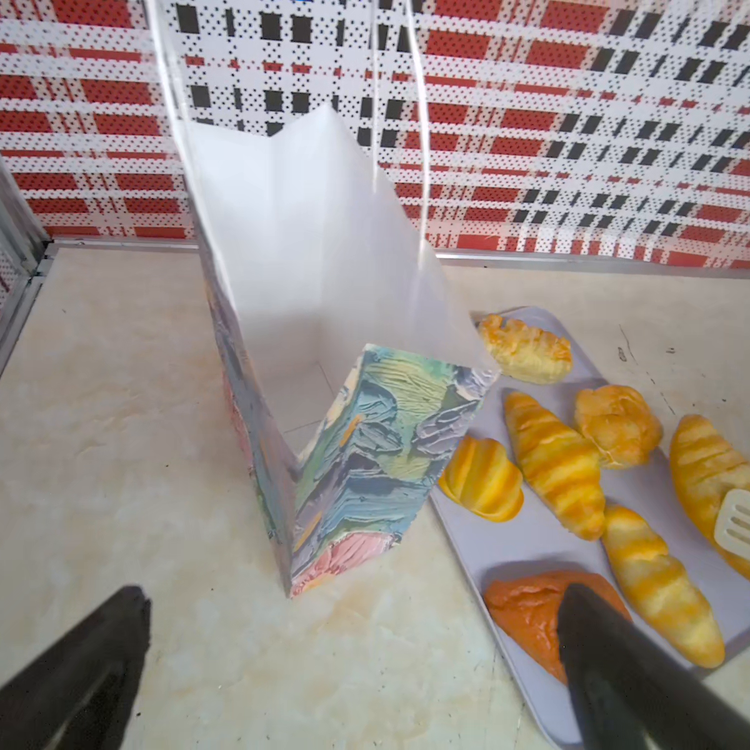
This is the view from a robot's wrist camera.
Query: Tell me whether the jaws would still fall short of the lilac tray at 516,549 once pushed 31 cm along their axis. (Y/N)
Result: N
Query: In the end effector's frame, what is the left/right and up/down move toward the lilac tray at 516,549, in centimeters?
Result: Right by 15.9 cm and down by 23.4 cm
